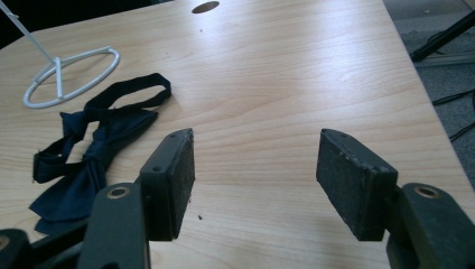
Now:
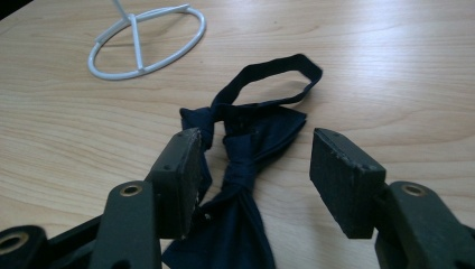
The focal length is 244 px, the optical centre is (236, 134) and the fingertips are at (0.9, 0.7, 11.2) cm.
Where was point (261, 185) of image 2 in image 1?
[117, 160]
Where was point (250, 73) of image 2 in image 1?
[118, 88]
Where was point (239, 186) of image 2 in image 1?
[89, 157]
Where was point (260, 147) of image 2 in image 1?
[113, 134]
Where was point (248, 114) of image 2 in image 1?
[109, 114]
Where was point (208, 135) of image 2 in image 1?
[82, 131]
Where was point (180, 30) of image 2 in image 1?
[101, 66]
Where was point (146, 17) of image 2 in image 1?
[72, 58]
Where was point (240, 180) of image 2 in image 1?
[91, 153]
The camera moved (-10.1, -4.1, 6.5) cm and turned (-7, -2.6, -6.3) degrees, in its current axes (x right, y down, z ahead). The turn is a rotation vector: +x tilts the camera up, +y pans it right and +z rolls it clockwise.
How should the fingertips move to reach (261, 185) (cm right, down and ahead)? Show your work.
Match in image 1: (117, 160)
Lens distortion: small
With the camera's turn undone = (117, 160) rotated by (7, 2.6, 6.3) degrees = (130, 118)
Parallax in x = 130 - 261 = -131 px
Pixels from centre = 130 - 236 = -106 px
Depth = (focal length × move right - pixels from centre × move ahead) / parallax = (244 × (-10.1) - (-106) × 6.5) / (-131) = (-2464.4 - (-689)) / (-131) = -1775.4 / (-131) = 13.6 cm
Right of the camera = (x - centre x) × depth / focal length = (261 - 236) × 13.6 / 244 = 1.4 cm
Down from the camera = (y - centre y) × depth / focal length = (185 - 134) × 13.6 / 244 = 2.8 cm
Offset = (right, down, depth) - fingertips = (1.4, 2.8, 13.6) - (0.9, 0.7, 11.2) = (0.5, 2.1, 2.4) cm
If I closed now, would that point be between the fingertips? no
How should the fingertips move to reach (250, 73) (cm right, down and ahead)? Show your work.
Match in image 1: (118, 88)
Lens distortion: small
With the camera's turn undone = (118, 88) rotated by (7, 2.6, 6.3) degrees = (135, 45)
Parallax in x = 135 - 250 = -115 px
Pixels from centre = 135 - 236 = -101 px
Depth = (focal length × move right - pixels from centre × move ahead) / parallax = (244 × (-10.1) - (-101) × 6.5) / (-115) = (-2464.4 - (-656.5)) / (-115) = -1807.9 / (-115) = 15.7 cm
Right of the camera = (x - centre x) × depth / focal length = (250 - 236) × 15.7 / 244 = 0.9 cm
Down from the camera = (y - centre y) × depth / focal length = (73 - 134) × 15.7 / 244 = -3.9 cm
Offset = (right, down, depth) - fingertips = (0.9, -3.9, 15.7) - (0.9, 0.7, 11.2) = (0.0, -4.6, 4.5) cm
If I closed now, would that point be between the fingertips? no
